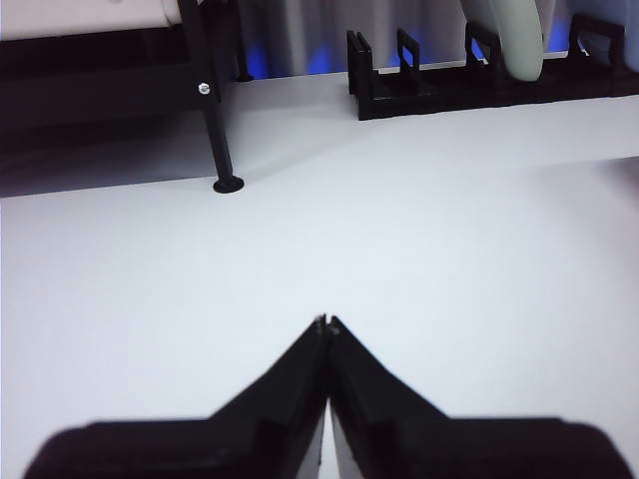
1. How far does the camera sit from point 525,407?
21.9 centimeters.
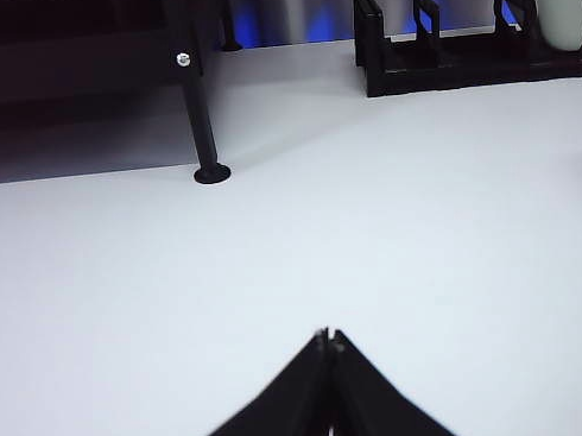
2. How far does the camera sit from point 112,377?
26.6 centimeters.
